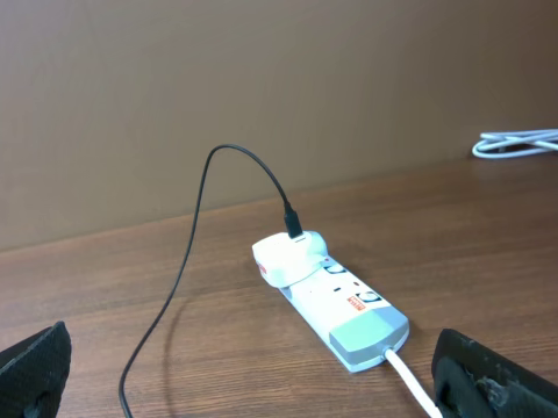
**Question:** If I'm looking through this camera, how far away is the spot at pixel (519, 267)? In millimetres, please.
**Answer:** about 375 mm

**Question:** In this picture, how far from the camera is the spot at pixel (337, 186)? In millimetres, please.
**Answer:** about 626 mm

**Question:** How far off is the spot at pixel (441, 280) from the spot at pixel (337, 186)? In millimetres, please.
**Answer:** about 276 mm

**Question:** camera to the spot at pixel (309, 172) distance pls
In millimetres, please.
**Answer:** about 630 mm

**Question:** The spot at pixel (14, 186) — depth? In millimetres, please.
**Answer:** about 608 mm

